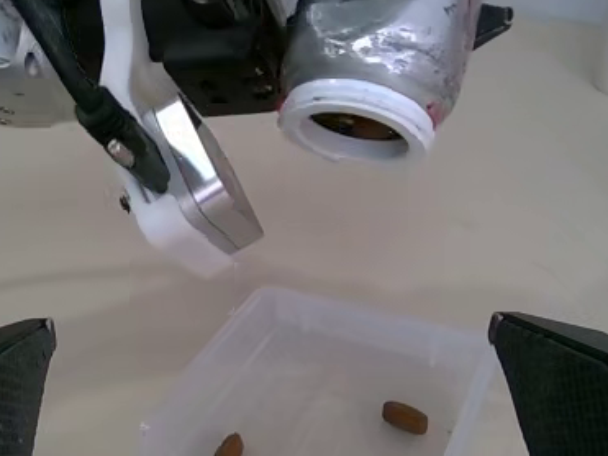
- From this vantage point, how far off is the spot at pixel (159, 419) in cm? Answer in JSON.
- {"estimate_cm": 26.2}
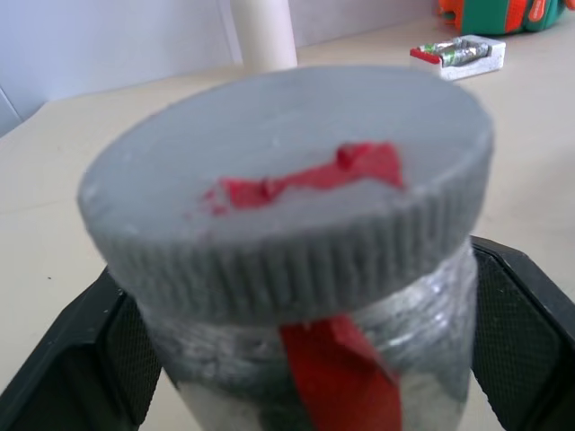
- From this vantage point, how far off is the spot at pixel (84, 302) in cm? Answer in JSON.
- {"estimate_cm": 6.5}
